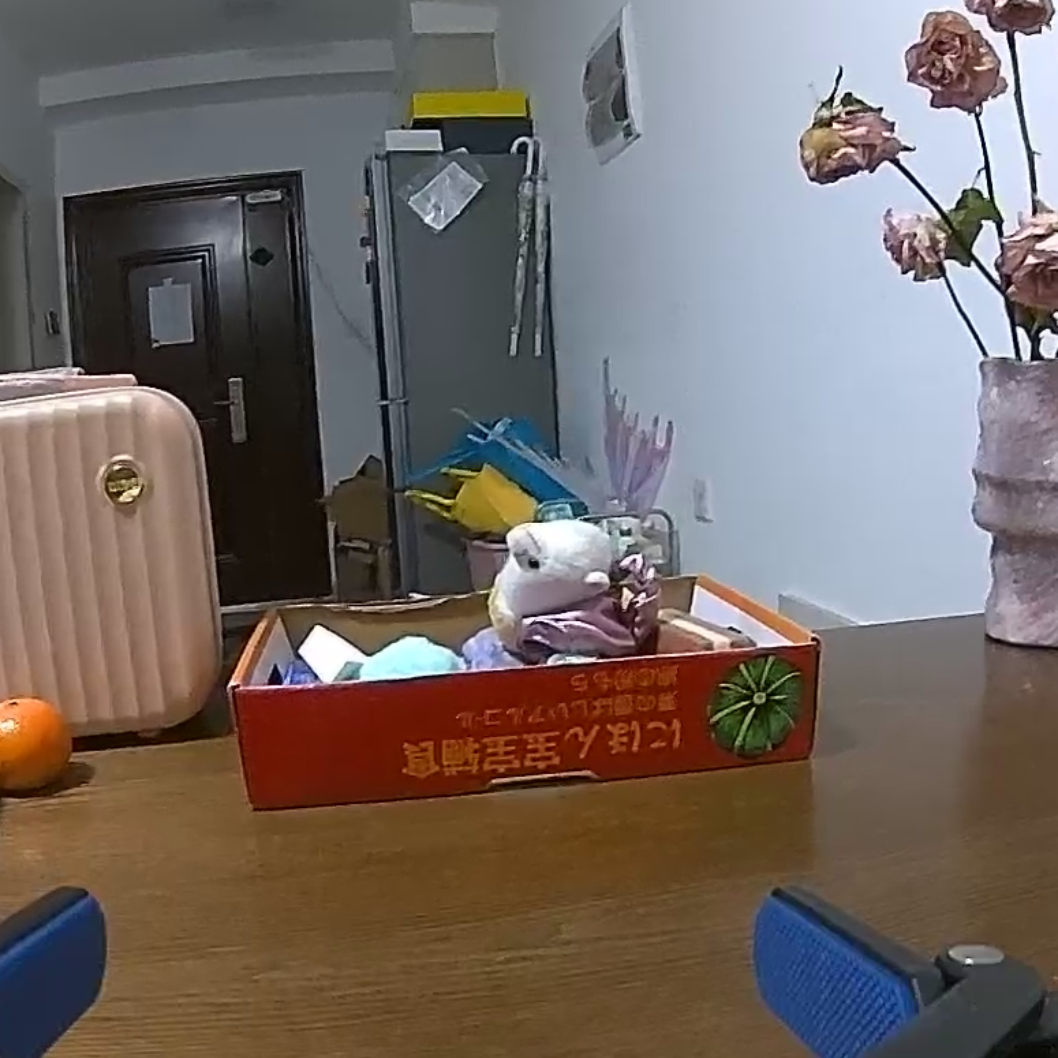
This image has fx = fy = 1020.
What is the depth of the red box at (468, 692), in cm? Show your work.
Real size ≈ 32.7 cm
Edges: (233, 710), (816, 667)
Size in pixels = √((816 - 233)² + (710 - 667)²) = 585 px
Distance = focal length × real size / size in pixels = 1020 × 32.7 / 585 = 57.0 cm
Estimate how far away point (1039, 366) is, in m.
0.70
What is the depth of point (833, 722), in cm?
63.1
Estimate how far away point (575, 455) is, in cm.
312.7
